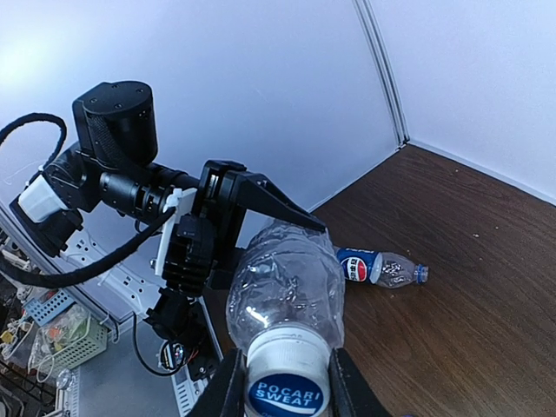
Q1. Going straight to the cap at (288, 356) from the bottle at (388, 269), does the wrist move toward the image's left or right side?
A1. Left.

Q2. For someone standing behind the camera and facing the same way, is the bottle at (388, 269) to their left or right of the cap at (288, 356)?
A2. Right.

